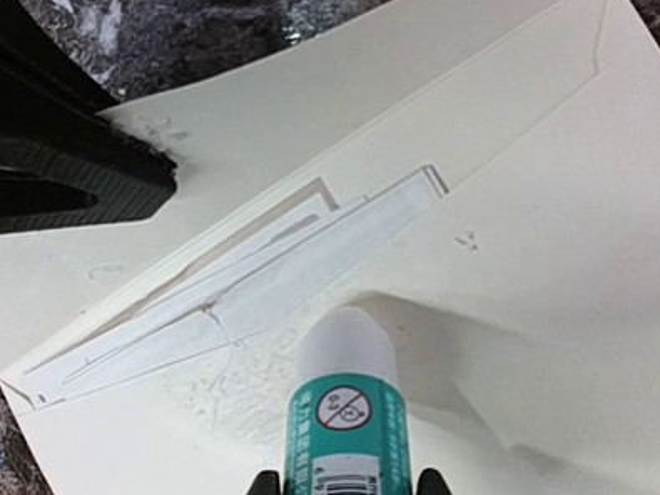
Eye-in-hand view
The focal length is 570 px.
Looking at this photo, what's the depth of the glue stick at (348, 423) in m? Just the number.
0.091
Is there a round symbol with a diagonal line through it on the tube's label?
Yes, there is a round symbol with a diagonal line through it on the label.
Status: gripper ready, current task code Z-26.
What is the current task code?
The current task code is Z-26.
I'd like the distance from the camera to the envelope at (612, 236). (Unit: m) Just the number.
0.109
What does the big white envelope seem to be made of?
Paper
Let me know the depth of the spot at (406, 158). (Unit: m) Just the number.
0.121
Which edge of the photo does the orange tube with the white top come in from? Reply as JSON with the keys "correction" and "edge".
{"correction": "The tube is teal, not orange.", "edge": "bottom"}
